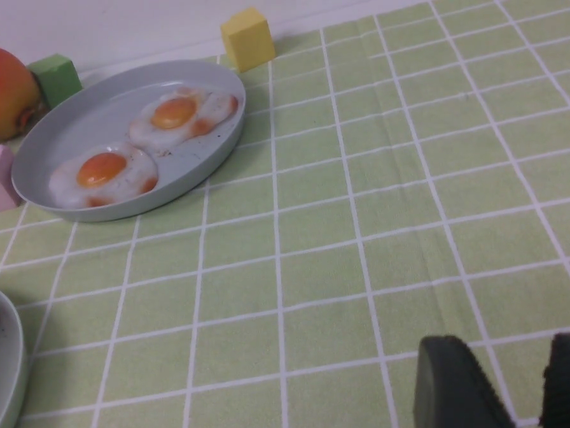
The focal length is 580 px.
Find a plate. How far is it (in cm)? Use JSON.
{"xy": [86, 123], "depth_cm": 49.9}
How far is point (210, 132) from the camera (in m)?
0.44
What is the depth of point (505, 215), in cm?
31.7
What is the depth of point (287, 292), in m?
0.32
